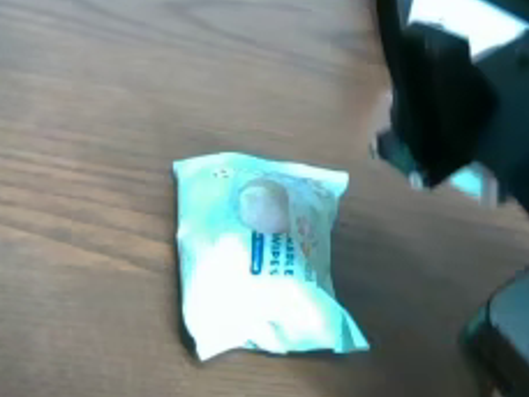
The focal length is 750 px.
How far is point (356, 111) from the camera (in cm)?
45.8
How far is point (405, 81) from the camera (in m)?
0.201
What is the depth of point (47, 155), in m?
0.358
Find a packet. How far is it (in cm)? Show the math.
Pixel: (257, 206)
Edges: (178, 262), (328, 249)
Size in pixels = √((328 - 178)² + (262 - 249)²) = 151 px
Real size ≈ 6.3 cm
Distance from the camera = focal length · real size / size in pixels = 750 · 6.3 / 151 = 31.3 cm
